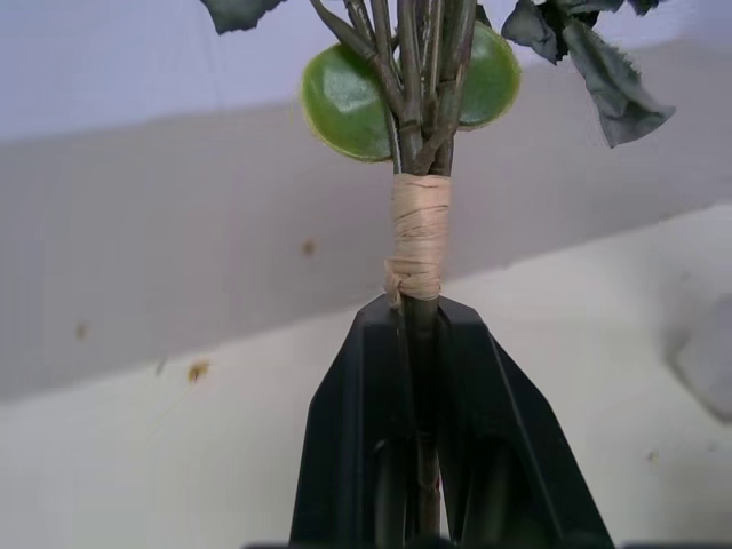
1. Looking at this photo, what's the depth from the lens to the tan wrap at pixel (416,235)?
roughly 8.5 cm
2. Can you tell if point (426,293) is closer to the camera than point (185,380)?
yes
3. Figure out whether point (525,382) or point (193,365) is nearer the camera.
point (525,382)
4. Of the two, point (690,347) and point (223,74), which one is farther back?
point (223,74)
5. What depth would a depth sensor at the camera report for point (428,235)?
roughly 8.5 cm
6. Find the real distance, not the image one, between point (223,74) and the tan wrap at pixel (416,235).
roughly 53.8 cm
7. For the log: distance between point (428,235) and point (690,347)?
roughly 24.6 cm
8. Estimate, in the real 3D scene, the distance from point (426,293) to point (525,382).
roughly 2.5 cm
